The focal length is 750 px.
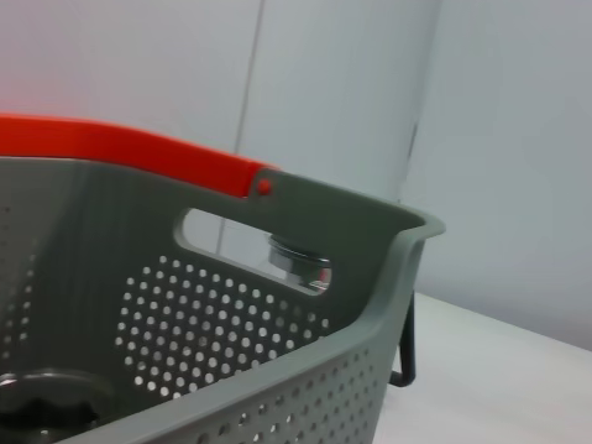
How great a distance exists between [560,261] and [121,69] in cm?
60.2

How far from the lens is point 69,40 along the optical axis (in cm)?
47.2

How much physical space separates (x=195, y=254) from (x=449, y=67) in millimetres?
573

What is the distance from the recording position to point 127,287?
48.9 cm

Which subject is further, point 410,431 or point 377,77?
point 377,77

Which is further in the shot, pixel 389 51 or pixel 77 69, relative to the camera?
pixel 389 51

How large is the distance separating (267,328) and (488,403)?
29.7 cm

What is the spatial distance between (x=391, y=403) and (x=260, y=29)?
32.9 centimetres

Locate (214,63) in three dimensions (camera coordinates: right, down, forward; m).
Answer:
(-0.064, -0.125, 0.594)

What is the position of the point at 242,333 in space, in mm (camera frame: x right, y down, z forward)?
(-32, 67, 454)

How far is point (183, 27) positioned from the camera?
554mm

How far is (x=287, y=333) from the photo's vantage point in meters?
0.435

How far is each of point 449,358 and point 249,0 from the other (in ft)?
1.285

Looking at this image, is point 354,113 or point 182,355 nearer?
point 182,355

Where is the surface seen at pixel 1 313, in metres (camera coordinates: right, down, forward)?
(-0.177, 0.055, 0.465)

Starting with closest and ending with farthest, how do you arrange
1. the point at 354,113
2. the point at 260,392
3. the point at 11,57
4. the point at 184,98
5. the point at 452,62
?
the point at 260,392, the point at 11,57, the point at 184,98, the point at 354,113, the point at 452,62

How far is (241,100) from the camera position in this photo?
638mm

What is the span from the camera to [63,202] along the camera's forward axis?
1.556ft

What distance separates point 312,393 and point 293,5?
45.6 centimetres

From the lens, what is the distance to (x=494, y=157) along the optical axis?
92.3cm

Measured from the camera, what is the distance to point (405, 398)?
2.082 ft

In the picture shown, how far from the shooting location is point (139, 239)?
48.4 cm

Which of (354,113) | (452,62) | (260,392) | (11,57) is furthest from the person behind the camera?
(452,62)
